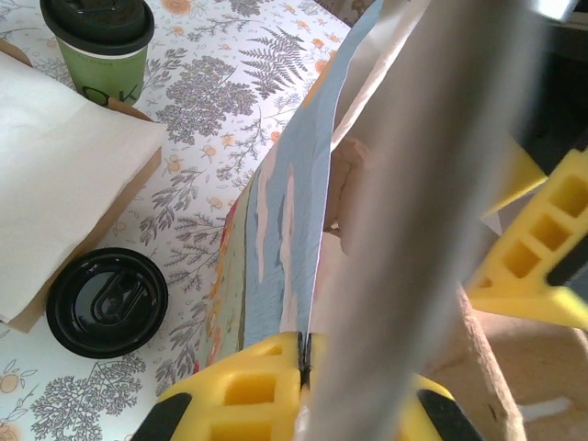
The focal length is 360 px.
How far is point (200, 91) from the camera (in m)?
0.46
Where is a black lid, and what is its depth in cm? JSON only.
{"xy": [107, 303], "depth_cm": 29.9}
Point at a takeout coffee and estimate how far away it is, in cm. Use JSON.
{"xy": [103, 36], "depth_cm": 30.0}
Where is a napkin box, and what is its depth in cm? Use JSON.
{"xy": [23, 322], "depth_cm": 26.9}
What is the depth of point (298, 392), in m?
0.07
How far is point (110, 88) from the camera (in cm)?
35.5
